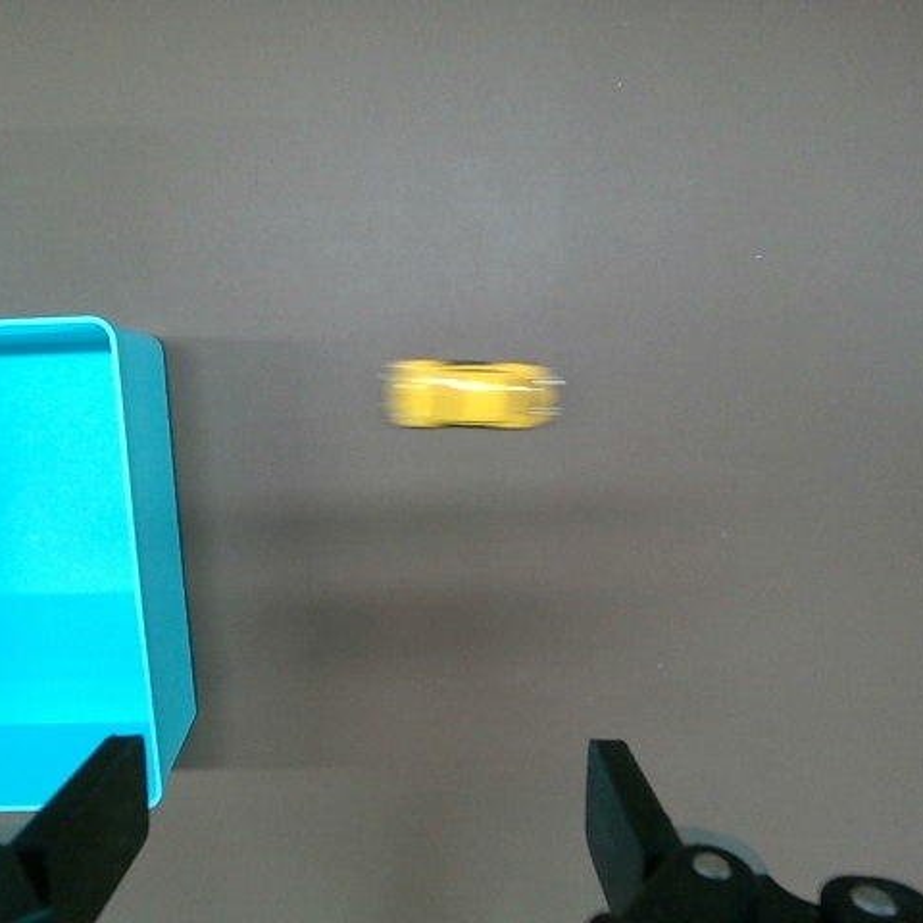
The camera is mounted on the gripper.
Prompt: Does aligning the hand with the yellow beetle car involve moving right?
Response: Yep.

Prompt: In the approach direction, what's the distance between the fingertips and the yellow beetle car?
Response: 0.365 m.

